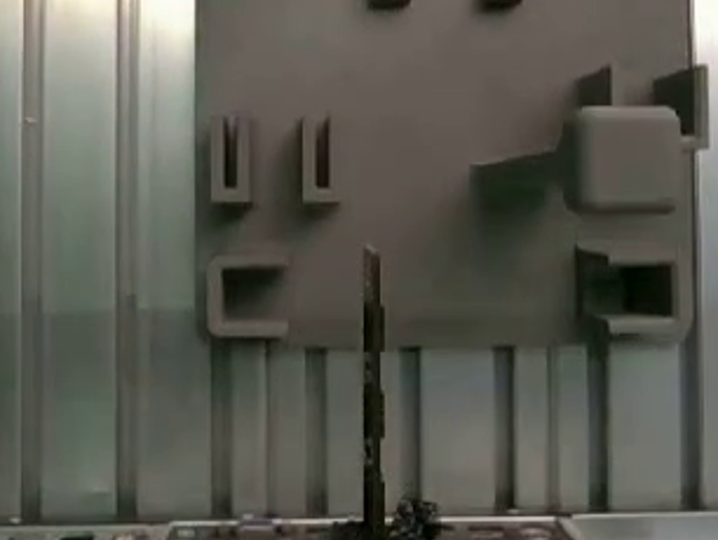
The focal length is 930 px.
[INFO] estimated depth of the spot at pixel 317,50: 38 centimeters
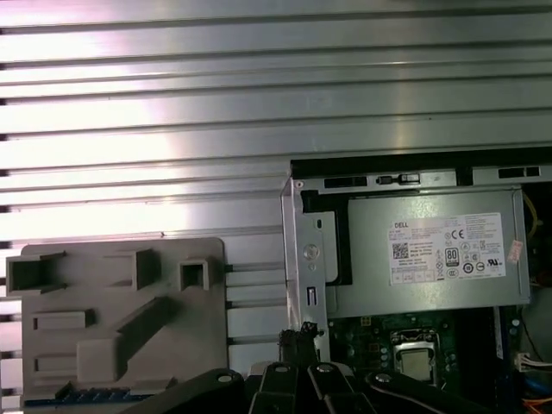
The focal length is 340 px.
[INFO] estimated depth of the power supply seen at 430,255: 22 centimeters
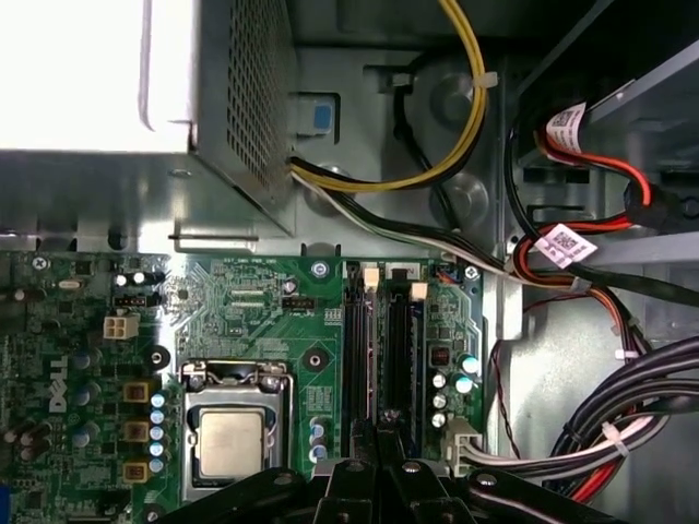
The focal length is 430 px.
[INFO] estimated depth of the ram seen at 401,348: 20 centimeters
